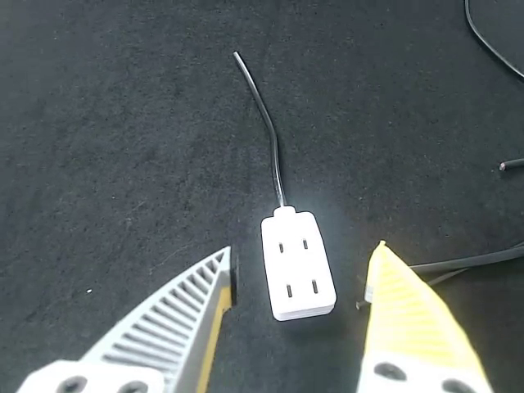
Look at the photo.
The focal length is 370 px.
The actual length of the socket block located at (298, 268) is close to 5.6 centimetres.
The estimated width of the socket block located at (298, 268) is 2.9 centimetres.
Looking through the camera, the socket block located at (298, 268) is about 17.1 centimetres away.
